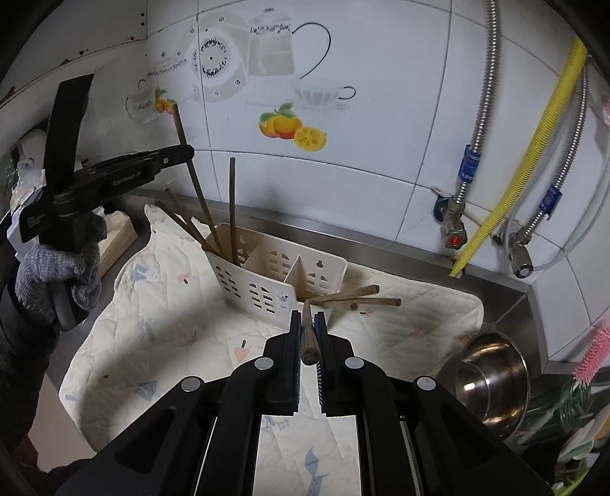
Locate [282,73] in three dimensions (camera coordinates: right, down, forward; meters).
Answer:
(-0.027, -0.236, 0.229)

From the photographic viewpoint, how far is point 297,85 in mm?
238

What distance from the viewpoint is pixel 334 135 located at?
0.28 m

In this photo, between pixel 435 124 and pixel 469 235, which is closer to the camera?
pixel 435 124

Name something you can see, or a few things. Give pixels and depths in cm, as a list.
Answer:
- cream slotted caddy (266, 282): 28.4 cm

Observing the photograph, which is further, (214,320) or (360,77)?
(214,320)

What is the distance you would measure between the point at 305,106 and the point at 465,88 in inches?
8.13

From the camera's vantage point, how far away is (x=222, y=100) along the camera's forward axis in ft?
0.91

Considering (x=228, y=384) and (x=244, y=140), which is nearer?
(x=228, y=384)

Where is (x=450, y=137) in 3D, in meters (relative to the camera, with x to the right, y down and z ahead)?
(0.180, -0.151, 0.220)

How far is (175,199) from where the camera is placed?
1.459 feet

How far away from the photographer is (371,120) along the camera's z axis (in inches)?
9.69

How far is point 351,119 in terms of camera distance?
25.3 centimetres

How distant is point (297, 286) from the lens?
1.186ft

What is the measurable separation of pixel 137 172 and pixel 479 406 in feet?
1.83

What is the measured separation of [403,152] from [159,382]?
0.51 m

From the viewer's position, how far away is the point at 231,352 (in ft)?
1.14

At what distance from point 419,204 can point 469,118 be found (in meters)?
0.15
